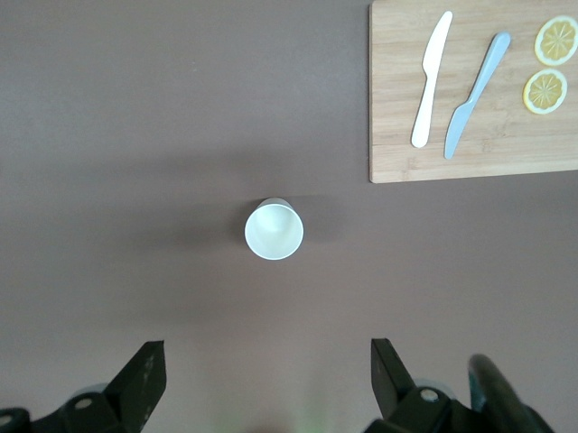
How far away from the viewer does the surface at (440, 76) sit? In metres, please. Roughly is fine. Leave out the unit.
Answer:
0.47
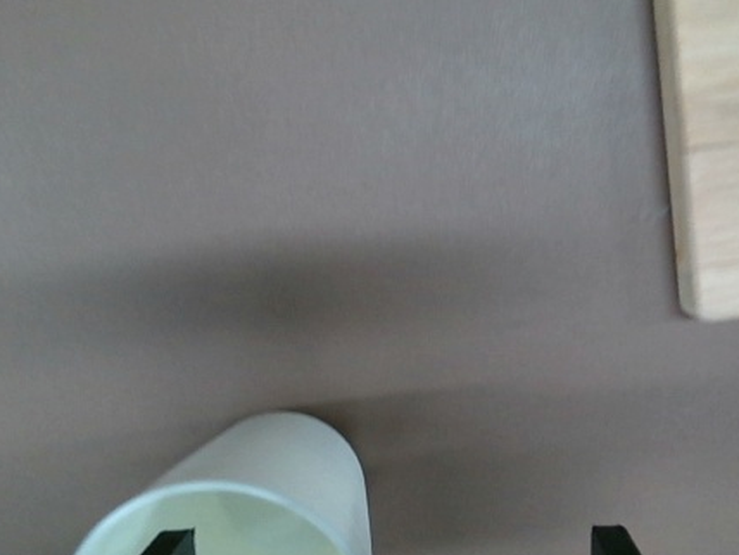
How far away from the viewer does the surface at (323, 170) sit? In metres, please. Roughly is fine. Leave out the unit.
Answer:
0.22
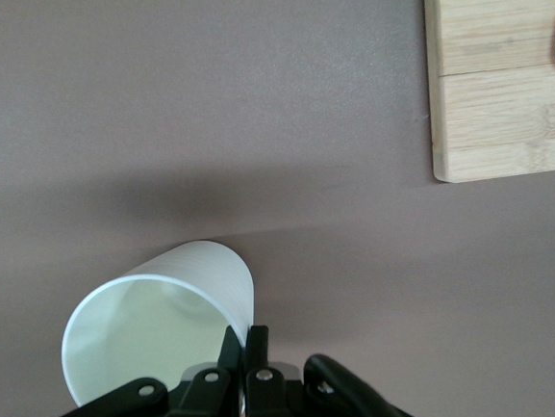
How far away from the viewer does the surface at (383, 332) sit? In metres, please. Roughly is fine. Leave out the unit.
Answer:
0.23
